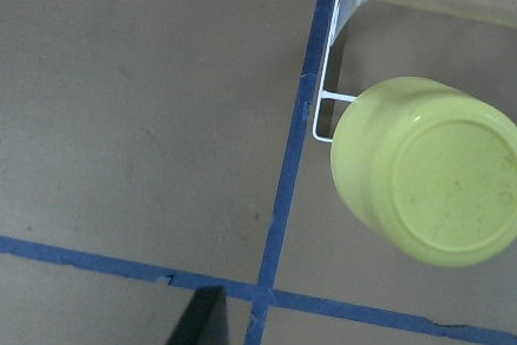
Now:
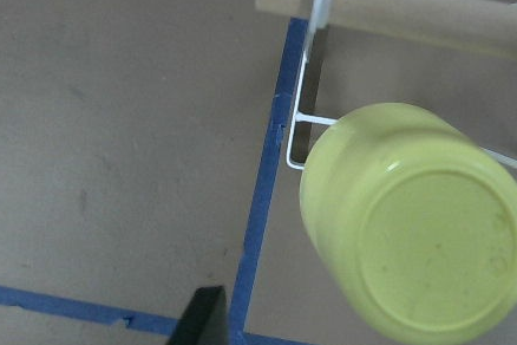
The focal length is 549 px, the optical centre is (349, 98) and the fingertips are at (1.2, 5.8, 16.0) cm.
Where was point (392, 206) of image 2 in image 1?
[419, 150]
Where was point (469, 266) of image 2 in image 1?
[481, 199]
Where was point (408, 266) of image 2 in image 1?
[432, 198]
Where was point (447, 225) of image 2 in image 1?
[464, 165]
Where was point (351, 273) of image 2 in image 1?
[385, 204]
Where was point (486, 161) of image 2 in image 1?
[496, 114]
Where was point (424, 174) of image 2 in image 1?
[446, 123]
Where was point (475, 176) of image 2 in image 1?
[487, 125]
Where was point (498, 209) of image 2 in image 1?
[506, 153]
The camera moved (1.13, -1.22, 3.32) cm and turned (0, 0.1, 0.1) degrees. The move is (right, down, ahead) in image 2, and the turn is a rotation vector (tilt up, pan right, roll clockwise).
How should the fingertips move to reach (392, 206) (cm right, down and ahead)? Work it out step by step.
Same point in image 1: (419, 150)
Lens distortion: small
Without the rotation = (419, 150) rotated by (0, -0.1, -0.1) degrees = (418, 150)
Disparity in y = 150 - 206 = -56 px
Pixels from centre = 150 - 98 = 52 px
Depth = (focal length · move down - pixels from centre · move ahead) / disparity = (549 · (-1.22) - 52 · 3.32) / (-56) = (-669.78 - 172.64) / (-56) = -842.42 / (-56) = 15.0 cm
Right of the camera = (x - centre x) · depth / focal length = (392 - 349) · 15.0 / 549 = 1.2 cm
Down from the camera = (y - centre y) · depth / focal length = (206 - 98) · 15.0 / 549 = 3.0 cm
Offset = (right, down, depth) - fingertips = (1.2, 3.0, 15.0) - (1.2, 5.8, 16.0) = (0.0, -2.8, -1.0) cm
Between the fingers? no
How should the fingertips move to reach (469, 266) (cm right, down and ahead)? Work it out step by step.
Same point in image 1: (481, 199)
Lens distortion: small
Without the rotation = (481, 199) rotated by (0, -0.1, -0.1) degrees = (480, 199)
Disparity in y = 199 - 266 = -67 px
Pixels from centre = 199 - 98 = 101 px
Depth = (focal length · move down - pixels from centre · move ahead) / disparity = (549 · (-1.22) - 101 · 3.32) / (-67) = (-669.78 - 335.32) / (-67) = -1005.1 / (-67) = 15.0 cm
Right of the camera = (x - centre x) · depth / focal length = (469 - 349) · 15.0 / 549 = 3.3 cm
Down from the camera = (y - centre y) · depth / focal length = (266 - 98) · 15.0 / 549 = 4.6 cm
Offset = (right, down, depth) - fingertips = (3.3, 4.6, 15.0) - (1.2, 5.8, 16.0) = (2.1, -1.2, -1.0) cm
Between the fingers? maybe
